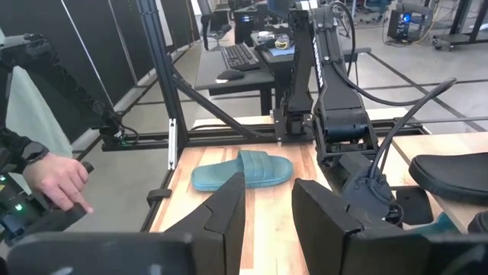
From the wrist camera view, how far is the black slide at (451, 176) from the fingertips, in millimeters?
375
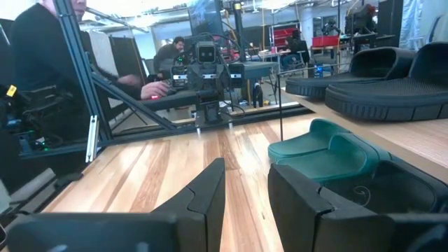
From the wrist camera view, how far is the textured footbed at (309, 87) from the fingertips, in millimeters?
275
